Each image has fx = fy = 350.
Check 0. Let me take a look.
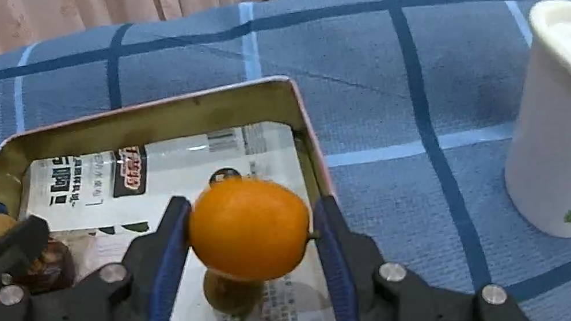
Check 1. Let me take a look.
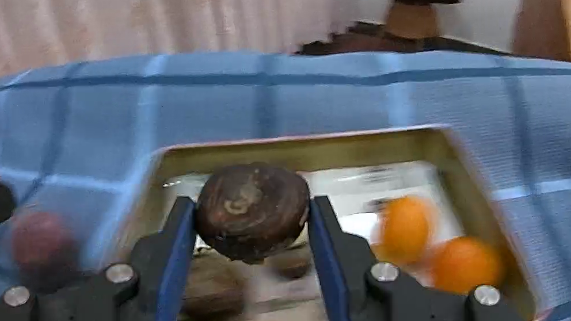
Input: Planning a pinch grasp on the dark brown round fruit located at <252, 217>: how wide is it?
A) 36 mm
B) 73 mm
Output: A
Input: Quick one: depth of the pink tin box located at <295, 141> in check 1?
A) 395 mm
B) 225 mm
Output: B
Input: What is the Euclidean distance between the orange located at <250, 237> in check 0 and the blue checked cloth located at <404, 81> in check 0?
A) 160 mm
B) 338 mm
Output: A
